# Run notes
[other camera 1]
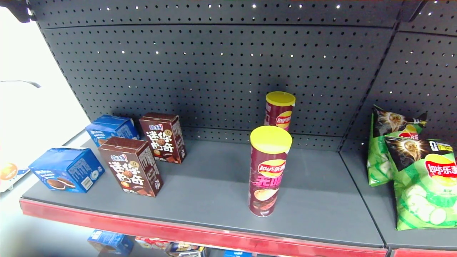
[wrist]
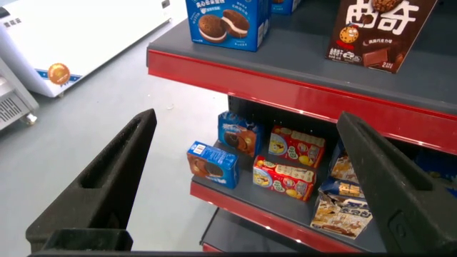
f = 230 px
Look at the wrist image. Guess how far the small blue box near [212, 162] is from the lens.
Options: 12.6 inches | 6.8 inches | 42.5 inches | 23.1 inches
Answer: 23.1 inches
